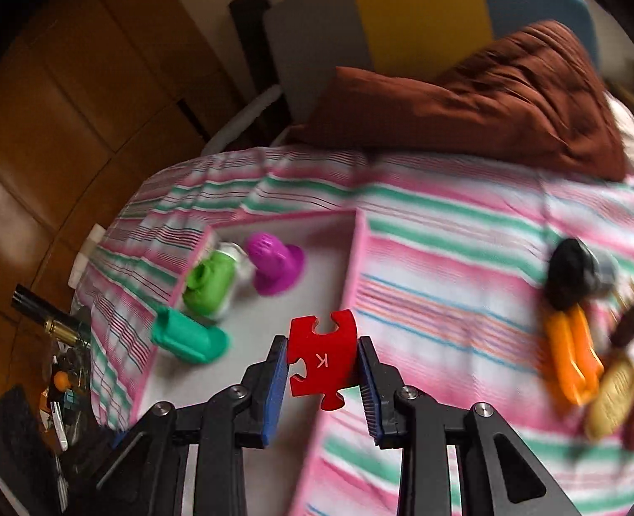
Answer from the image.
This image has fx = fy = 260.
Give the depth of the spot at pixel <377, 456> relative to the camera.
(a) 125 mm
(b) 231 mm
a
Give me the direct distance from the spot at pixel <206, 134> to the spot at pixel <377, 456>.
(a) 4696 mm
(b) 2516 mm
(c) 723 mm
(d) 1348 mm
d
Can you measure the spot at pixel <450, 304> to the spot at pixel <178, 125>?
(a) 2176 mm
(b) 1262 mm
b
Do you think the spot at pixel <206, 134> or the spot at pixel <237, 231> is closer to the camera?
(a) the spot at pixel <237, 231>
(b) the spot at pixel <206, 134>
a
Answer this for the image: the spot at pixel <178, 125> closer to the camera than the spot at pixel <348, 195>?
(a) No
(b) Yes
a
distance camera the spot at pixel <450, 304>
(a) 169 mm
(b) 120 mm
a
